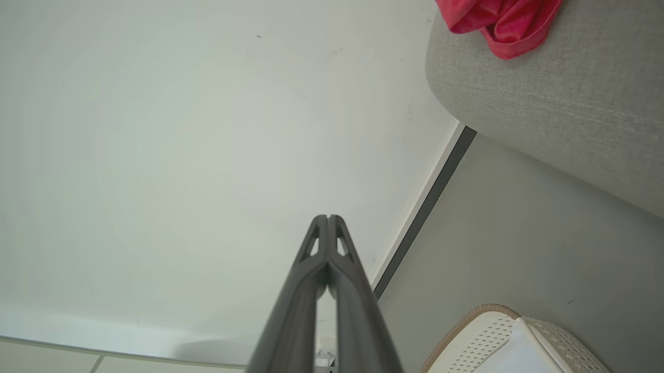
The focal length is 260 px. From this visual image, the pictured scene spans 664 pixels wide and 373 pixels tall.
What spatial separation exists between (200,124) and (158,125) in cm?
9.7

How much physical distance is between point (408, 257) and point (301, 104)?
1.960 feet

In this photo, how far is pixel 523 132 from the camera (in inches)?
9.30

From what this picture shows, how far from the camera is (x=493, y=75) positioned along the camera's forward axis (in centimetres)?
23.4

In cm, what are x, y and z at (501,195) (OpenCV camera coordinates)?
(39.3, -2.6, 57.1)

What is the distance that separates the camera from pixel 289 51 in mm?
542

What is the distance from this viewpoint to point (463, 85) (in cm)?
28.5

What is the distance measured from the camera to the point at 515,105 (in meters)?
0.22

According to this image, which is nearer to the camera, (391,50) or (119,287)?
(391,50)

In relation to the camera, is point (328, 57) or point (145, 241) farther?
point (145, 241)

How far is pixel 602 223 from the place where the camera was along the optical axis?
1.239ft

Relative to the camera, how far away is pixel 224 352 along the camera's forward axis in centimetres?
106.3

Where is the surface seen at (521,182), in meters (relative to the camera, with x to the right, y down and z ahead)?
(0.410, -0.052, 0.530)

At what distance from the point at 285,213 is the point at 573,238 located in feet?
2.12

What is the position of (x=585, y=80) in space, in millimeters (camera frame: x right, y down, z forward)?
(167, -83, 153)

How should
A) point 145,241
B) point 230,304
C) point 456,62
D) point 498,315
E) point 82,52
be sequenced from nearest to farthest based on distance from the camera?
point 456,62
point 498,315
point 82,52
point 145,241
point 230,304

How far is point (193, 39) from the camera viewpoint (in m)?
0.51

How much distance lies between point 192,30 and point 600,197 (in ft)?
2.65

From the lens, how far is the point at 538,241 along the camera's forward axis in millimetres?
470

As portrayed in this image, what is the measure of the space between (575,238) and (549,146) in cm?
31.6

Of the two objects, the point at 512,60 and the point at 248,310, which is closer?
the point at 512,60

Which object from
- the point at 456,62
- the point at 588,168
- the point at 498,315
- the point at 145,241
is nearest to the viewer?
the point at 588,168

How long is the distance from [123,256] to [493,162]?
1087 mm
